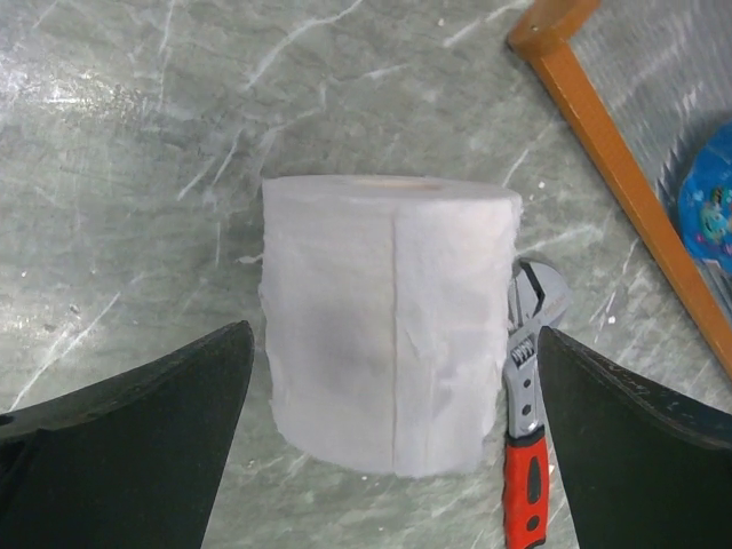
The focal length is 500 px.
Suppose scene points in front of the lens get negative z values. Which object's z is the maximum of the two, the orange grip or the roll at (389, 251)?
the roll
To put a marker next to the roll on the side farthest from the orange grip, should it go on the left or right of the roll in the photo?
left
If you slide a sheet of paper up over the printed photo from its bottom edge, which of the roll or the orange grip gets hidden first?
the orange grip
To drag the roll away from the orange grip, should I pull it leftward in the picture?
yes
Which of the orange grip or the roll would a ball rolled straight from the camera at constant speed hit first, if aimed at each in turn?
the roll
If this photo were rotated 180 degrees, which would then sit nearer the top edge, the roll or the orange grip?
the orange grip
